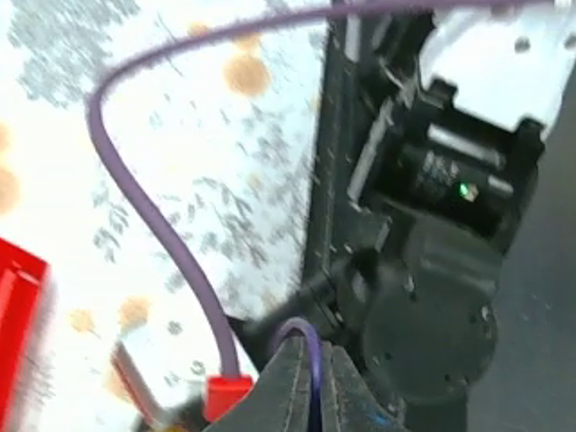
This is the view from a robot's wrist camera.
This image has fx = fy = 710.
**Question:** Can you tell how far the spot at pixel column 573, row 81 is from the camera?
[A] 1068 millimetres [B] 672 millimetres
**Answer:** B

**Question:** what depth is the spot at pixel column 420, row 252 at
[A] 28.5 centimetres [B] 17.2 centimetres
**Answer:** A

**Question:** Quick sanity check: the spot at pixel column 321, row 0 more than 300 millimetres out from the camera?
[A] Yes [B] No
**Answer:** A

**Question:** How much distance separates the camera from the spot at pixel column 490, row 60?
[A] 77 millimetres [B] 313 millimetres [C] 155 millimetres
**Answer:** B

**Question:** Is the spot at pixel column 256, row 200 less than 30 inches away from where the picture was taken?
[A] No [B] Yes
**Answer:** B

